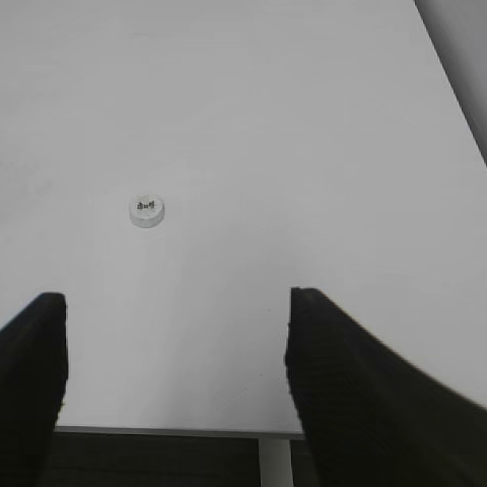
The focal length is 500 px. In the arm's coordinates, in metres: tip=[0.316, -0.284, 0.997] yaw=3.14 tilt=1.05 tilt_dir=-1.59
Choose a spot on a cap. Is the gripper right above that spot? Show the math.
Cap: pixel (148, 210)
Going straight down, the gripper lands at: (164, 485)
Gap right in the image: about -0.014 m
Gap up in the image: about 0.204 m
Image right, in the arm's axes = (cos(yaw), sin(yaw)) = (cos(3.14), sin(3.14)) = (-1.000, 0.002)
Image up, in the arm's axes = (-sin(yaw), cos(yaw)) = (-0.002, -1.000)
Move = gap right * image right + gap up * image up = -0.014 * (-1.000, 0.002) + 0.204 * (-0.002, -1.000) = (0.014, -0.204) m
New position = tip + move = (0.316, -0.284) + (0.014, -0.204) = (0.330, -0.488) m
Distance to move = sqrt(0.014^2 + (-0.204)^2) = 0.204 m
Lined up (within 0.02 m)? 0.204 >= 0.02, so no
